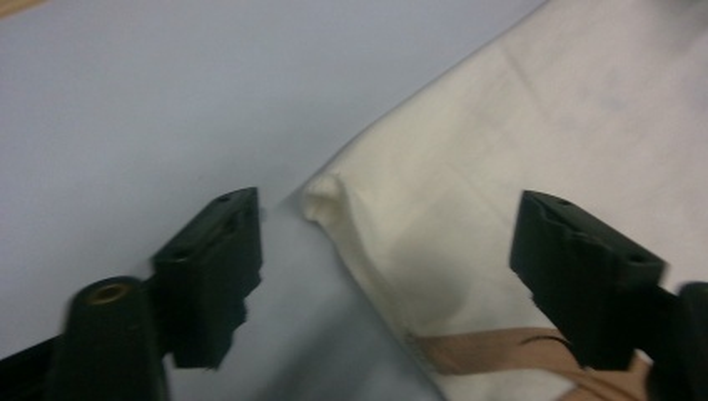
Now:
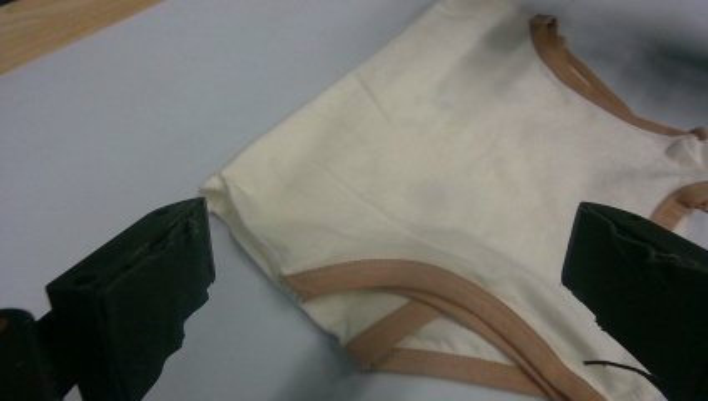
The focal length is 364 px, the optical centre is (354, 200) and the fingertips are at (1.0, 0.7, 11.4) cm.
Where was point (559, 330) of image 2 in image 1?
out of view
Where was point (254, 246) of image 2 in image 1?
[375, 284]
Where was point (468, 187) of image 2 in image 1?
[647, 226]
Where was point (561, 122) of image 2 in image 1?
out of view
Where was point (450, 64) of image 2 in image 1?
[624, 47]
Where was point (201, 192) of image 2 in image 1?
[305, 196]
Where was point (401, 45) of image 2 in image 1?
[562, 13]
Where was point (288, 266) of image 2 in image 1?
[422, 324]
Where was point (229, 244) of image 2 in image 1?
[332, 266]
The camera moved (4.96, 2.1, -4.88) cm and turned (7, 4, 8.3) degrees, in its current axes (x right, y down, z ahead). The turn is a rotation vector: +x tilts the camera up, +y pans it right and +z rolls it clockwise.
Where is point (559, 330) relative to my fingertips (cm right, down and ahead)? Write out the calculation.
In image 1: out of view, so can't triangulate
Depth ≈ 16.7 cm
Right of the camera = (x - centre x) * depth / focal length = (559 - 354) * 16.7 / 364 = 9.4 cm
Down from the camera = (y - centre y) * depth / focal length = (330 - 200) * 16.7 / 364 = 6.0 cm
Offset = (right, down, depth) - fingertips = (9.4, 6.0, 16.7) - (1.0, 0.7, 11.4) = (8.4, 5.3, 5.3) cm
Between the fingers? no
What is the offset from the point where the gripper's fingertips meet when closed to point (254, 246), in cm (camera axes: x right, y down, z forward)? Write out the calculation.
In image 1: (375, 284)
Lens distortion: small
With the camera's turn undone = (375, 284) rotated by (-7, -4, -8.3) degrees = (366, 330)
Disparity in x = 366 - 254 = 112 px
Pixels from centre = 366 - 354 = 12 px
Depth = (focal length * move right - pixels from centre * move ahead) / disparity = (364 * 4.96 - 12 * (-4.88)) / 112 = (1805.44 - (-58.56)) / 112 = 1864 / 112 = 16.6 cm
Right of the camera = (x - centre x) * depth / focal length = (254 - 354) * 16.6 / 364 = -4.6 cm
Down from the camera = (y - centre y) * depth / focal length = (246 - 200) * 16.6 / 364 = 2.1 cm
Offset = (right, down, depth) - fingertips = (-4.6, 2.1, 16.6) - (1.0, 0.7, 11.4) = (-5.6, 1.4, 5.2) cm
Between the fingers? no
